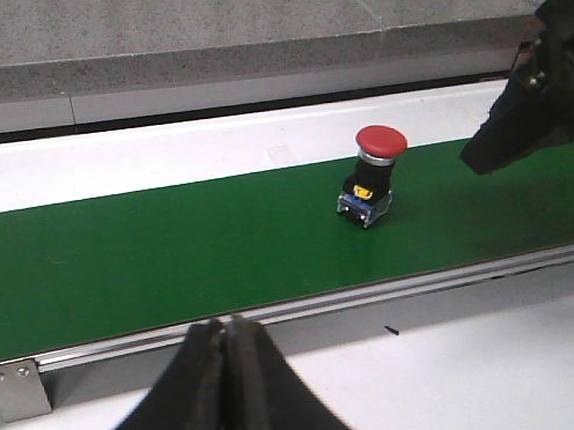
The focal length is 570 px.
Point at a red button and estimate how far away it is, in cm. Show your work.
Location: (379, 140)
Endpoints: (357, 141), (406, 141)
Apparent span = 406 - 357 = 49 px
Real span ~ 3.6 cm
Depth = focal length * real span / apparent span = 570 * 3.6 / 49 = 41.9 cm
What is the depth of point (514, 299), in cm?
50.1
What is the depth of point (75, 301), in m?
0.406
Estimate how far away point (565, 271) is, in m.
0.527
